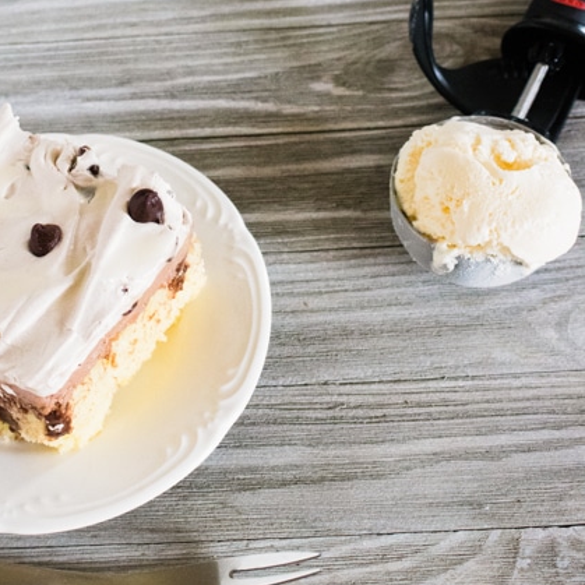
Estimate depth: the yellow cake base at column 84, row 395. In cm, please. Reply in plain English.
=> The camera sees the yellow cake base at column 84, row 395 at a depth of 43.1 cm.
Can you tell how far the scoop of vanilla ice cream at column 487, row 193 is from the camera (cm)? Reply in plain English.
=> The scoop of vanilla ice cream at column 487, row 193 appears at a camera distance of 45.4 cm.
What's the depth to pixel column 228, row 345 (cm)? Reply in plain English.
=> As far as I can tell, pixel column 228, row 345 is 45.1 cm from the camera.
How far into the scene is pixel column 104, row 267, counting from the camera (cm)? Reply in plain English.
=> Seen from the camera, pixel column 104, row 267 lies at a depth of 42.4 cm.
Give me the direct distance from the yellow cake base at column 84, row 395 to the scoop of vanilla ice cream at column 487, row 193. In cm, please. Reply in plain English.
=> The distance of the yellow cake base at column 84, row 395 from the scoop of vanilla ice cream at column 487, row 193 is about 13.1 cm.
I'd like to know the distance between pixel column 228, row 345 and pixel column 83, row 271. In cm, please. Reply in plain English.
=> Pixel column 228, row 345 and pixel column 83, row 271 are 5.3 cm apart.
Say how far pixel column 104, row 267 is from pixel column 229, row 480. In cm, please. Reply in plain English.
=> Measured in 3D, the distance from pixel column 104, row 267 to pixel column 229, row 480 is 7.7 cm.
